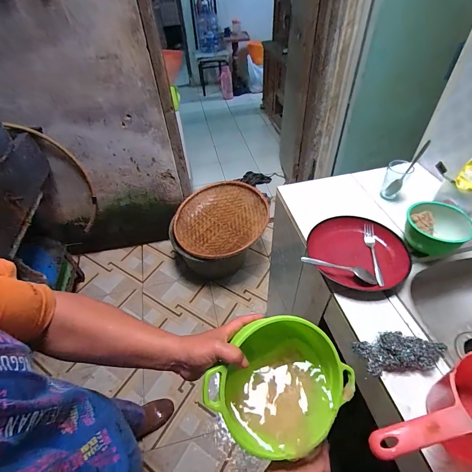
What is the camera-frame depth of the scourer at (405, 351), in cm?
48.8
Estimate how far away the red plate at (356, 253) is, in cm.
65.2
